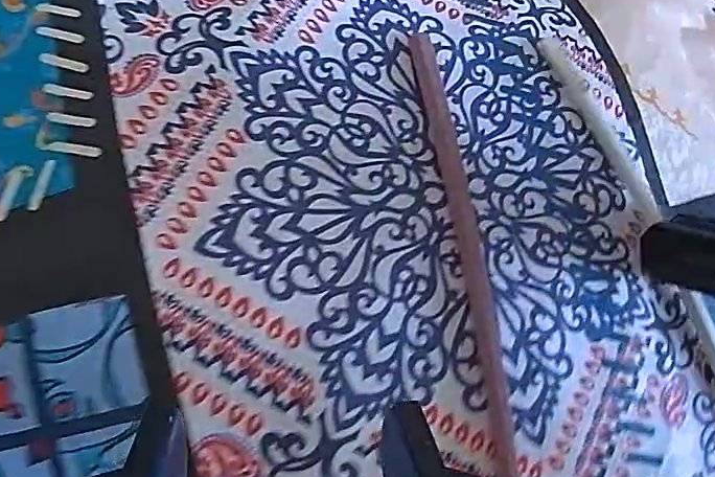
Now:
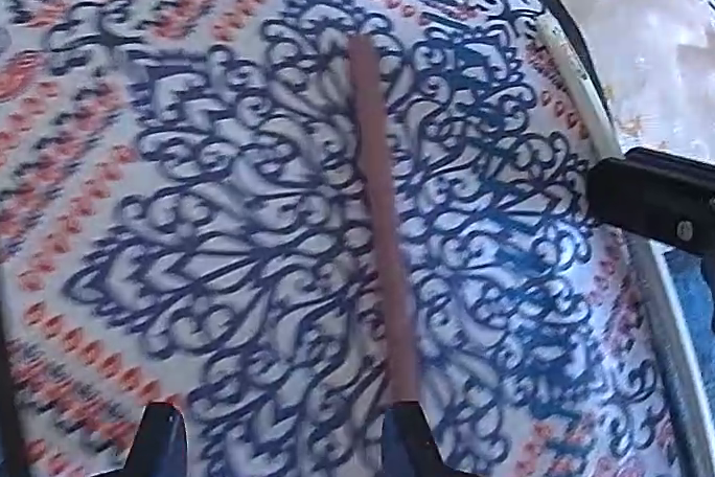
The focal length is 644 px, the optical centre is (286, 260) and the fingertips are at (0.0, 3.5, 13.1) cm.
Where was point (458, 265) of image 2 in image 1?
[516, 215]
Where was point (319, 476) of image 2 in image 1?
[420, 392]
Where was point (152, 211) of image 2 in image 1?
[265, 180]
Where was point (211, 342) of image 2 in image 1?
[323, 283]
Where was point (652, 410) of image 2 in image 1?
[688, 334]
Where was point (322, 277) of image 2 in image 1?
[409, 228]
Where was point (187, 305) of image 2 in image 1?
[301, 255]
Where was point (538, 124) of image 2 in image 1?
[569, 99]
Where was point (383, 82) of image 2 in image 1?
[440, 71]
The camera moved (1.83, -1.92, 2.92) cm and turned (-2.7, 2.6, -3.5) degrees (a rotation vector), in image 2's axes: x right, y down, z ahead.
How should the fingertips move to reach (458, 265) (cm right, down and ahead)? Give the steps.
Match in image 1: (516, 215)
Lens distortion: small
Without the rotation = (516, 215) rotated by (2.7, -2.6, 3.5) degrees = (488, 198)
Parallax in y = 198 - 265 = -67 px
Pixels from centre = 198 - 260 = -62 px
Depth = (focal length · move down - pixels from centre · move ahead) / parallax = (644 · (-1.92) - (-62) · 2.92) / (-67) = (-1236.48 - (-181.04)) / (-67) = -1055.44 / (-67) = 15.8 cm
Right of the camera = (x - centre x) · depth / focal length = (458 - 286) · 15.8 / 644 = 4.2 cm
Down from the camera = (y - centre y) · depth / focal length = (265 - 260) · 15.8 / 644 = 0.1 cm
From the fingertips = (right, down, depth) - fingertips = (4.2, 0.1, 15.8) - (0.0, 3.5, 13.1) = (4.2, -3.4, 2.7) cm
Between the fingers? no
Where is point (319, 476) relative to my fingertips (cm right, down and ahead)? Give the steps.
Match in image 1: (420, 392)
Lens distortion: small
Without the rotation = (420, 392) rotated by (2.7, -2.6, 3.5) degrees = (382, 367)
Parallax in y = 367 - 476 = -109 px
Pixels from centre = 367 - 260 = 107 px
Depth = (focal length · move down - pixels from centre · move ahead) / parallax = (644 · (-1.92) - 107 · 2.92) / (-109) = (-1236.48 - 312.44) / (-109) = -1548.92 / (-109) = 14.2 cm
Right of the camera ≈ 0.8 cm
Down from the camera ≈ 5.0 cm
From the fingertips = (right, down, depth) - fingertips = (0.8, 5.0, 14.2) - (0.0, 3.5, 13.1) = (0.8, 1.5, 1.1) cm
Between the fingers? maybe
